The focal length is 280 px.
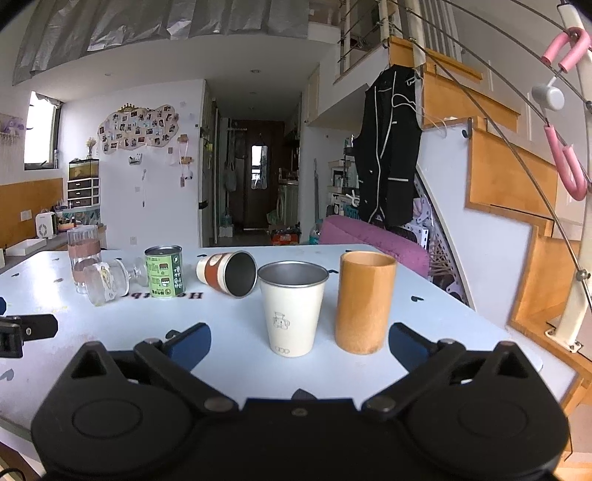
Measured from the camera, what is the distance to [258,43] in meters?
1.55

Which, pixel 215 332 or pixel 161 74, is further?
pixel 161 74

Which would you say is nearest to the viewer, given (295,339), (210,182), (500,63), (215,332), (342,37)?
(295,339)

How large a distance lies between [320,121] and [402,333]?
2.46 meters

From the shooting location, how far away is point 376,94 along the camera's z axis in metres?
1.03

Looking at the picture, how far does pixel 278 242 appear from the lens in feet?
9.48

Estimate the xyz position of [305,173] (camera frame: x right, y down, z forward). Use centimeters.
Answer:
(3.2, -83.1, 267.9)

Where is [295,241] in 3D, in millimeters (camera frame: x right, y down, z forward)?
(-67, -164, 2880)

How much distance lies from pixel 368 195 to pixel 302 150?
1.72 meters

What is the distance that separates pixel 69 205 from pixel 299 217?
2.51 m

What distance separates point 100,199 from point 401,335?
3.13 m

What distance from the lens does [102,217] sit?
2341 millimetres

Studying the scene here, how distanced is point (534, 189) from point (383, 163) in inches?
24.07

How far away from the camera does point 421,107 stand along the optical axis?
2.564 ft

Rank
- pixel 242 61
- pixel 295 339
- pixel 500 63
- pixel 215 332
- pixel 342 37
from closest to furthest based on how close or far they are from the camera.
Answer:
pixel 295 339 → pixel 215 332 → pixel 500 63 → pixel 342 37 → pixel 242 61

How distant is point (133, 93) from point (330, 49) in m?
2.00

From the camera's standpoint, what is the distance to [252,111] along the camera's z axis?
3624mm

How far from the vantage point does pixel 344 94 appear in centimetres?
145.9

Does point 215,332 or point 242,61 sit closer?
point 215,332

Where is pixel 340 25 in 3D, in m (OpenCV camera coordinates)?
(0.282, -1.670, 1.451)

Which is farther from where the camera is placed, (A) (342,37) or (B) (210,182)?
(B) (210,182)

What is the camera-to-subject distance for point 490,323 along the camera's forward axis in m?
0.40

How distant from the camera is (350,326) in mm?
331
